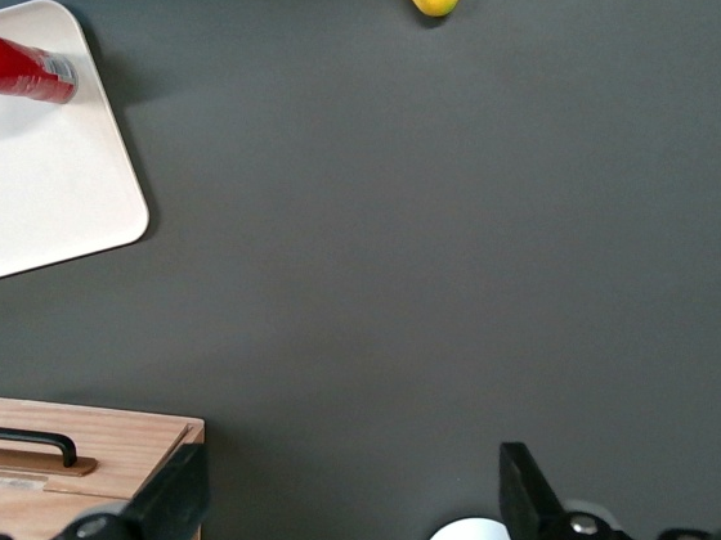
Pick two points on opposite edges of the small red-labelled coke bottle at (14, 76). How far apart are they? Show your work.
Actual size ≈ 4.6 cm
Endpoints: (10, 94), (22, 45)
Apparent size = √((22 − 10)² + (94 − 45)²) = 50 px
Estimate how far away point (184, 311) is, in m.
0.597
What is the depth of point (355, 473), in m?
0.655
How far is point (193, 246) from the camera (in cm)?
57.8
